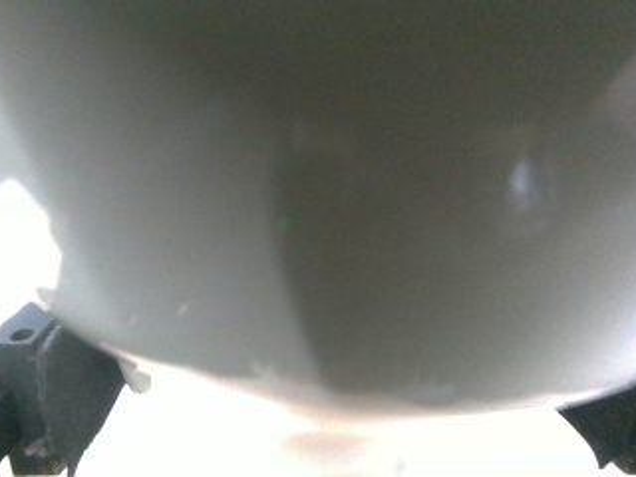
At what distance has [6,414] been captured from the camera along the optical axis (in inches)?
2.45

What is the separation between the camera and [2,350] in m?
0.061

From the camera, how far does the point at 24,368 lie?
0.062 m

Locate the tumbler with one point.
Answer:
(334, 199)

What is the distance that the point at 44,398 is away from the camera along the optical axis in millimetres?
63
